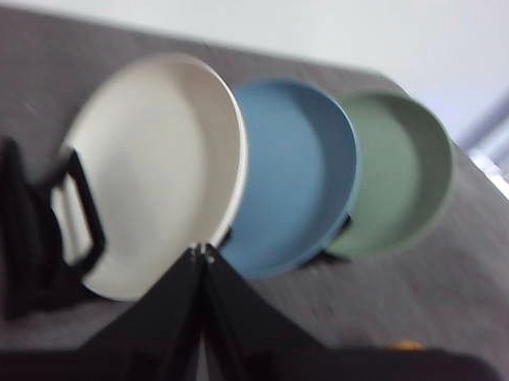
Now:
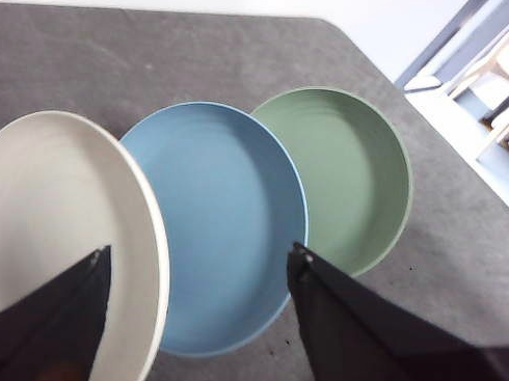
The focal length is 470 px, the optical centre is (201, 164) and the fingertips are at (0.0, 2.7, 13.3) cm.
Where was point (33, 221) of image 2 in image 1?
[136, 147]
